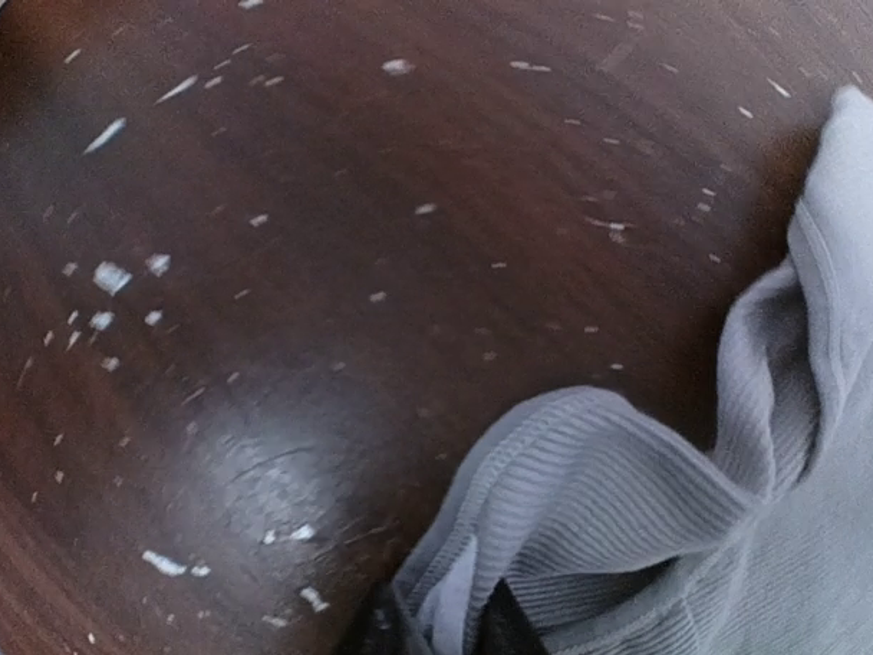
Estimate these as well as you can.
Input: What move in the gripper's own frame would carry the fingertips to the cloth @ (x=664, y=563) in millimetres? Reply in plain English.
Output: In the end effector's own frame, reaching the cloth @ (x=664, y=563) takes a move of 46 mm right, 12 mm up and 3 mm back.
